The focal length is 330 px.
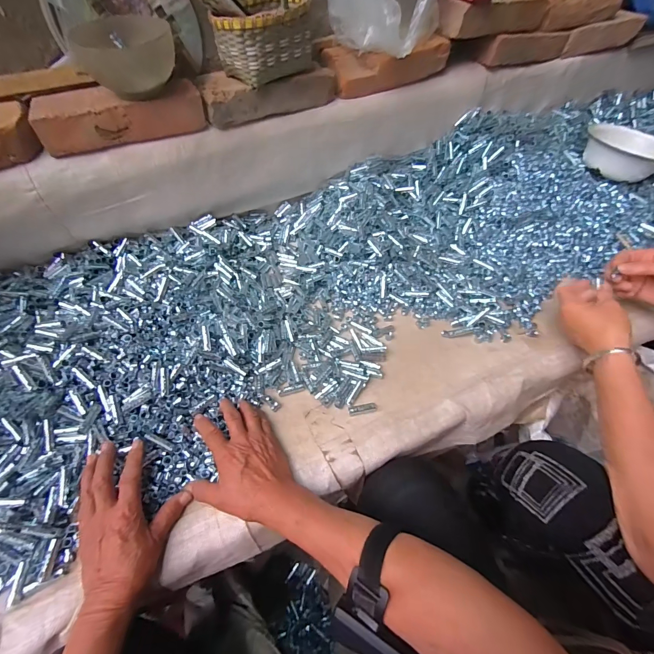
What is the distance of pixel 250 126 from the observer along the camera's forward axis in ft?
1.86

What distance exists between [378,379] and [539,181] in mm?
522

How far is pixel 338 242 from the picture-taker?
25.90 inches

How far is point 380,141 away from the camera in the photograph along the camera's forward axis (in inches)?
27.55

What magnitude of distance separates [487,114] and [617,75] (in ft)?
1.50

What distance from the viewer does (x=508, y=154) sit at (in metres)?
0.72

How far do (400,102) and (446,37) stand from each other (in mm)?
124

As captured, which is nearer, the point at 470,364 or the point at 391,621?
the point at 391,621

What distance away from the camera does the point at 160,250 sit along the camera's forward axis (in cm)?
61.2

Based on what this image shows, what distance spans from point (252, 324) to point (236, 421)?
15.9 centimetres

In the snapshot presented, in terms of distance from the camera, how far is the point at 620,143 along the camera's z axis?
0.73 m

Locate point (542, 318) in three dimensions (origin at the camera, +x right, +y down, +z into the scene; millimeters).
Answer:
(361, -15, 587)

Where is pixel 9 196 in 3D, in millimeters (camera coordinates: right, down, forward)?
(-487, -199, 474)

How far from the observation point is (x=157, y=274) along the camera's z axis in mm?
550

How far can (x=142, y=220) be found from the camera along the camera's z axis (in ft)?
1.93

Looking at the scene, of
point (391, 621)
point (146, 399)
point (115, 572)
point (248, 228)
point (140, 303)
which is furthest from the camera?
point (248, 228)

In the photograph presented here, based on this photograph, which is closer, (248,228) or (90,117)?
(90,117)

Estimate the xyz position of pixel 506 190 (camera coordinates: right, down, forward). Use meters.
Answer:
(0.363, -0.279, 0.694)

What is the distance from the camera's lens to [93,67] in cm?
41.5

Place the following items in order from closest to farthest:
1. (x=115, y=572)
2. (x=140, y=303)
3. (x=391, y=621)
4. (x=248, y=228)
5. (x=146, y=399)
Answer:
1. (x=391, y=621)
2. (x=115, y=572)
3. (x=146, y=399)
4. (x=140, y=303)
5. (x=248, y=228)

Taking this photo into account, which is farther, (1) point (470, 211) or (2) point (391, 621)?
(1) point (470, 211)

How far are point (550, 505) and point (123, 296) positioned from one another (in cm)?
63.2

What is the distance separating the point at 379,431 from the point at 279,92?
1.872 feet
